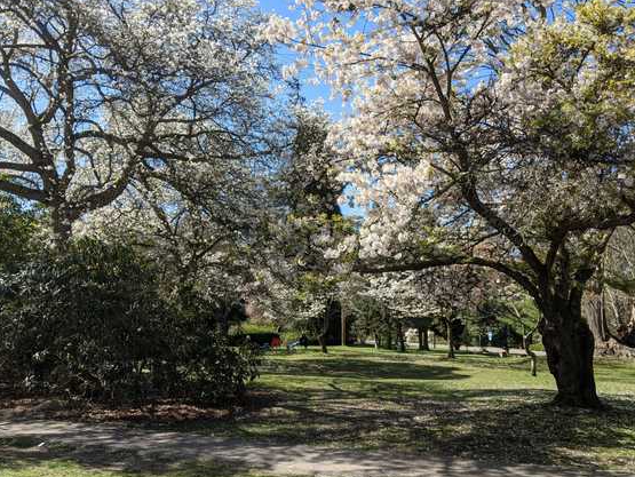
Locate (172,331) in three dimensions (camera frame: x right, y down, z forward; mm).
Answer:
(-2794, 1785, 12128)

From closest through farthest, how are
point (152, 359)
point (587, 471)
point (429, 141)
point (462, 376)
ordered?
point (587, 471) < point (429, 141) < point (152, 359) < point (462, 376)

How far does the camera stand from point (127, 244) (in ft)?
47.6

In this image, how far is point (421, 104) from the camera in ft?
32.8

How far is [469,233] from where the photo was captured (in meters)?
11.2

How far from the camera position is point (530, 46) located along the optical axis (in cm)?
914

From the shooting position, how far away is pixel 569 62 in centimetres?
945

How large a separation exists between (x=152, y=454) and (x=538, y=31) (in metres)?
8.18

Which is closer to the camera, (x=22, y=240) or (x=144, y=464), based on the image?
(x=144, y=464)

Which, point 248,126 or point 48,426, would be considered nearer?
point 48,426

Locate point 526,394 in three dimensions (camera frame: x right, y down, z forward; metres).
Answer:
(5.14, 3.82, 15.28)

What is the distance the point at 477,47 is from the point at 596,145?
7.42 feet

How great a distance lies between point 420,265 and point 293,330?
128 feet

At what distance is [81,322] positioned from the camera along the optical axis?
1187cm

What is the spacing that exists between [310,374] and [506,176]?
13439mm

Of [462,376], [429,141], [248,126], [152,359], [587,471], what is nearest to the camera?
[587,471]

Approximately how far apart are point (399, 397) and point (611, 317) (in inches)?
1309

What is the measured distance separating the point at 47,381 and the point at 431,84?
9227 mm

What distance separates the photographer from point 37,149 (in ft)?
51.8

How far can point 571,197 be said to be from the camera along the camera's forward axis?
8951mm

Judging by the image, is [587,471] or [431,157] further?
[431,157]

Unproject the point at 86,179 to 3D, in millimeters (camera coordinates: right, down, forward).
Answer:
(-6594, -1695, 18115)

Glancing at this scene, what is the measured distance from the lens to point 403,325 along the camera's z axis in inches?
1810
